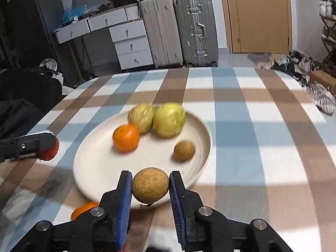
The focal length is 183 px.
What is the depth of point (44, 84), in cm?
73.4
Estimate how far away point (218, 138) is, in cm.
26.7
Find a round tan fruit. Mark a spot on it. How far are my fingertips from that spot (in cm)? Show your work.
Where the fingertips would meet: at (151, 183), depth: about 12.9 cm
Round tan fruit: at (150, 184), depth: about 11.3 cm
Ahead = object depth - fingertip depth = 11.3 - 12.9 = -1.6 cm
Right of the fingertips: about -0.1 cm
Down from the fingertips: about -0.4 cm
Straight-line distance = sqrt(ahead^2 + right^2 + down^2) = sqrt((-1.6)^2 + (-0.1)^2 + (-0.4)^2) = 1.7 cm
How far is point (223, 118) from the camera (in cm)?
30.3
